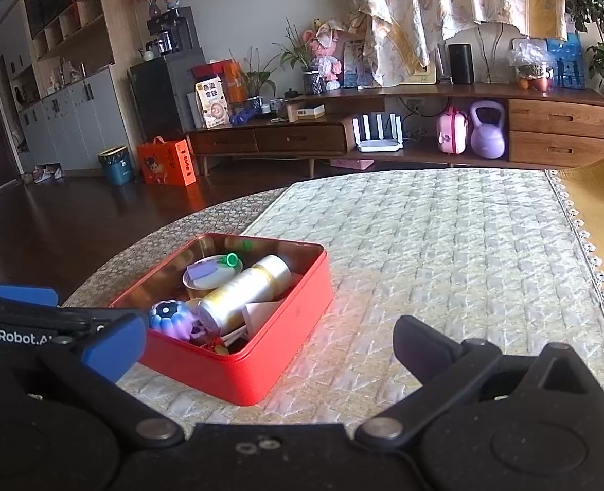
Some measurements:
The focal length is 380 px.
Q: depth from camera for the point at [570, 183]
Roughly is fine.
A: 23 inches
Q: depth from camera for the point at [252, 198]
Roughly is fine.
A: 30 inches
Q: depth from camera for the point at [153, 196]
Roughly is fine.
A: 96 inches
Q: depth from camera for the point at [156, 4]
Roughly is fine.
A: 90 inches
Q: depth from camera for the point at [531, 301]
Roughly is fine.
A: 14 inches
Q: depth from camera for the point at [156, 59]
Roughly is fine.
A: 88 inches
